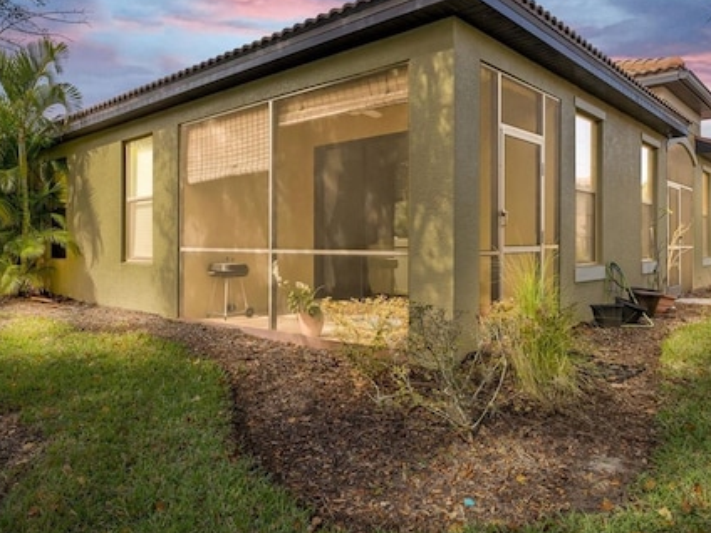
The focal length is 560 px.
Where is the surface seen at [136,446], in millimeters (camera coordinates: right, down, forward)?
(-1469, 1201, 3750)

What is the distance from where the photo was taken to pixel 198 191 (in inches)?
338

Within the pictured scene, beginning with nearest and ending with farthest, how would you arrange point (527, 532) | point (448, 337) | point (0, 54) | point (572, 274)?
point (527, 532), point (448, 337), point (572, 274), point (0, 54)

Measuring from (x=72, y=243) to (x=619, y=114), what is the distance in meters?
9.74

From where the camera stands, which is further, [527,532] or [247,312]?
[247,312]

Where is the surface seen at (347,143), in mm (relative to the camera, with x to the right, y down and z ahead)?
(-144, -2189, 9836)

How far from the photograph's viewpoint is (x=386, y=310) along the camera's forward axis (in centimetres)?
519

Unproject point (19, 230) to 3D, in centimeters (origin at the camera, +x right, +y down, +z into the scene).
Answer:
(-638, -69, 1029)

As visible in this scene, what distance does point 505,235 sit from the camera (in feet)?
22.7

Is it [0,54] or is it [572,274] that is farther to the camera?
[0,54]

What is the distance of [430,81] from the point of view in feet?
17.4

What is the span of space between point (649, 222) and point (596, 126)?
3167mm

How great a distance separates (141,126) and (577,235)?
6.95 meters

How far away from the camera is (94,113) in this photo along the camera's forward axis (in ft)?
30.4

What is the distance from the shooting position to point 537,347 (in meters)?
4.44

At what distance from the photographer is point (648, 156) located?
10.6 meters

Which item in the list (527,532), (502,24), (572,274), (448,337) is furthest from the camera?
(572,274)

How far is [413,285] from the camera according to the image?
18.1 feet

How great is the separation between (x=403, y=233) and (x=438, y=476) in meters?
6.67

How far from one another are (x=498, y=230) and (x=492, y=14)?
2.27 m

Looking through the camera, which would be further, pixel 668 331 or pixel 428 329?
pixel 668 331

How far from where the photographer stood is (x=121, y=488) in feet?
10.6

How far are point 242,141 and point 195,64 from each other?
1176 millimetres
